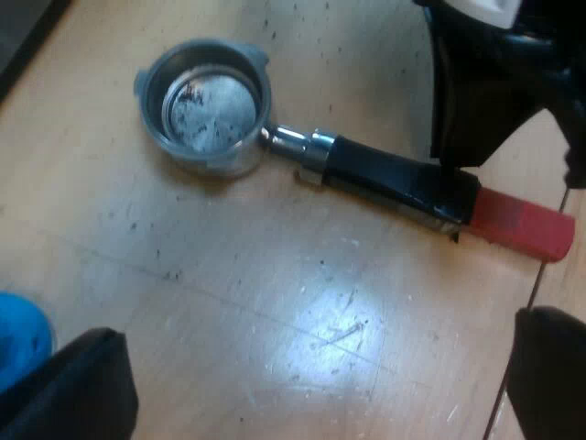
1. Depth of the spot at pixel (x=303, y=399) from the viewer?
Somewhere near 25.2 cm.
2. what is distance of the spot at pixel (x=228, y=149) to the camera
The camera is 24.6 cm from the spot at pixel (x=228, y=149).
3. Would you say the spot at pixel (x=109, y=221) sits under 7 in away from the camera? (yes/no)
No
